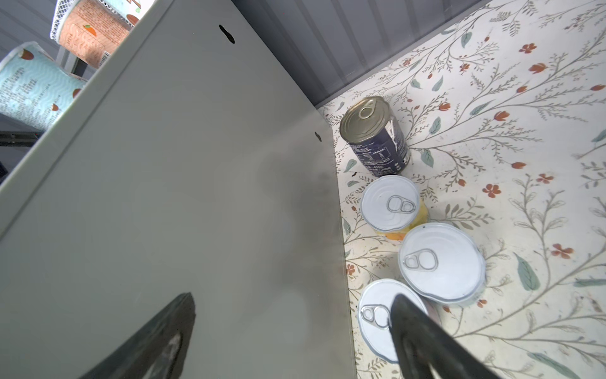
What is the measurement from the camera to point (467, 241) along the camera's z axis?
213mm

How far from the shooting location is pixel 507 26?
1.106 feet

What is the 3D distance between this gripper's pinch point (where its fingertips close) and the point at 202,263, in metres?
0.09

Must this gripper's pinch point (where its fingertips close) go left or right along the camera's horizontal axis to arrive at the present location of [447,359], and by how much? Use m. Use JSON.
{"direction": "right", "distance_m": 0.046}

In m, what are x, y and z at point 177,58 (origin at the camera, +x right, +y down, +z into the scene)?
(-0.106, -0.109, 0.196)

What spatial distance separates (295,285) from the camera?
0.24 meters

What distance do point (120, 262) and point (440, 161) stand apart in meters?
0.38

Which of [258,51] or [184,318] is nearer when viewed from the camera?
[184,318]

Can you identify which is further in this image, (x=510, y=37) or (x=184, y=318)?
(x=510, y=37)

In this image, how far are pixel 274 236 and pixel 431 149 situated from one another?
0.28m

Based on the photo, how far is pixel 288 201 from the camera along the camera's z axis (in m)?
0.27

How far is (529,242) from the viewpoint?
0.745ft

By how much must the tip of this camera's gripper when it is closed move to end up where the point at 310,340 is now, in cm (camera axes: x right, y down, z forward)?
(2.1, 10.7, 13.5)

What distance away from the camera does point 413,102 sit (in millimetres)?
388

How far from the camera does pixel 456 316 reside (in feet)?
0.78

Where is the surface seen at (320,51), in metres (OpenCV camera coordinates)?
(0.067, -0.292, 0.498)

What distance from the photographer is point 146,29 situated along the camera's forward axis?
0.18 meters

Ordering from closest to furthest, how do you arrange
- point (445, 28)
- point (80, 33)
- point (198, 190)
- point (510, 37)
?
point (198, 190) → point (80, 33) → point (510, 37) → point (445, 28)

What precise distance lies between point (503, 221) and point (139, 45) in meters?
0.40

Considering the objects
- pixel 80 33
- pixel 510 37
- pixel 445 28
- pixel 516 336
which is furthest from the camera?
pixel 445 28

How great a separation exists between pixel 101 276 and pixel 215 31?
259 mm

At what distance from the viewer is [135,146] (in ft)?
0.47

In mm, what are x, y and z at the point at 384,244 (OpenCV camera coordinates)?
(139, 84, 319)

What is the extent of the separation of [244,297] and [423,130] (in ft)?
1.18

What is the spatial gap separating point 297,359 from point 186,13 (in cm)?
34.9

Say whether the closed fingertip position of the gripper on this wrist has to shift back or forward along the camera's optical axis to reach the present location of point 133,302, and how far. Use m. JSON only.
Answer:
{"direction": "forward", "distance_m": 0.025}

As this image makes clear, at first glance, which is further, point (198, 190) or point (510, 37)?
point (510, 37)
